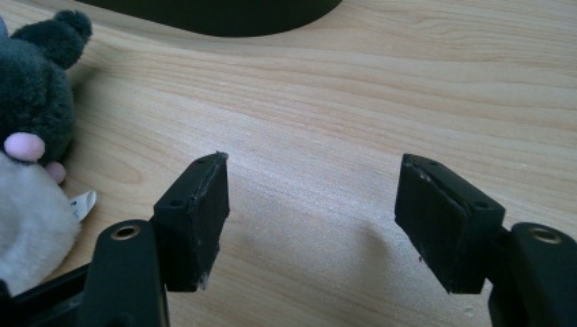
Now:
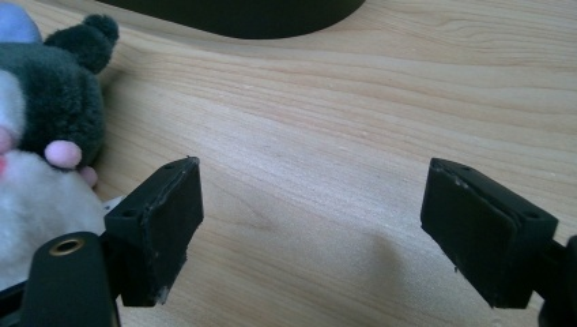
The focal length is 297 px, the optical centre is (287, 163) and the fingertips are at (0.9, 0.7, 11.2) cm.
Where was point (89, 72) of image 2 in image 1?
[56, 66]
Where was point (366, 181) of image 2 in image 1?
[340, 174]
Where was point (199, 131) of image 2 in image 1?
[173, 127]
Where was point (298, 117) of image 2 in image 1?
[274, 112]
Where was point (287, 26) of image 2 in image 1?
[265, 24]
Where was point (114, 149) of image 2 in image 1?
[85, 145]
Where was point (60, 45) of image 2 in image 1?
[26, 39]
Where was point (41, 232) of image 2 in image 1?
out of view
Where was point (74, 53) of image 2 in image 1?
[41, 47]
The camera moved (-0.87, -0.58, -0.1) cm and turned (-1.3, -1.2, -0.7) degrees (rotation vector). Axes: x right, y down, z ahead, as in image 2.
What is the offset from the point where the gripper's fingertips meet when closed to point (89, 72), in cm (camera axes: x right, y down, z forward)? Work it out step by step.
In image 1: (56, 66)
Lens distortion: small
Without the rotation = (56, 66) rotated by (1.3, 1.2, 0.7) degrees = (65, 57)
Parallax in x = 65 − 89 = -24 px
Pixels from centre = 65 − 287 = -222 px
Depth = (focal length × move right − pixels from centre × move ahead) / parallax = (297 × (-0.87) − (-222) × (-0.1)) / (-24) = (-258.39 − 22.2) / (-24) = -280.59 / (-24) = 11.7 cm
Right of the camera = (x − centre x) × depth / focal length = (89 − 287) × 11.7 / 297 = -7.8 cm
Down from the camera = (y − centre y) × depth / focal length = (72 − 163) × 11.7 / 297 = -3.6 cm
From the fingertips = (right, down, depth) − fingertips = (-7.8, -3.6, 11.7) − (0.9, 0.7, 11.2) = (-8.7, -4.3, 0.5) cm
If I closed now, would that point be between the fingertips? no
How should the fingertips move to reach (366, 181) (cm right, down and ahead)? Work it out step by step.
In image 1: (340, 174)
Lens distortion: small
Without the rotation = (340, 174) rotated by (1.3, 1.2, 0.7) degrees = (346, 168)
Parallax in x = 346 − 366 = -20 px
Pixels from centre = 346 − 287 = 59 px
Depth = (focal length × move right − pixels from centre × move ahead) / parallax = (297 × (-0.87) − 59 × (-0.1)) / (-20) = (-258.39 − (-5.9)) / (-20) = -252.49 / (-20) = 12.6 cm
Right of the camera = (x − centre x) × depth / focal length = (366 − 287) × 12.6 / 297 = 3.4 cm
Down from the camera = (y − centre y) × depth / focal length = (181 − 163) × 12.6 / 297 = 0.8 cm
From the fingertips = (right, down, depth) − fingertips = (3.4, 0.8, 12.6) − (0.9, 0.7, 11.2) = (2.5, 0.1, 1.4) cm
If I closed now, would that point be between the fingertips? maybe
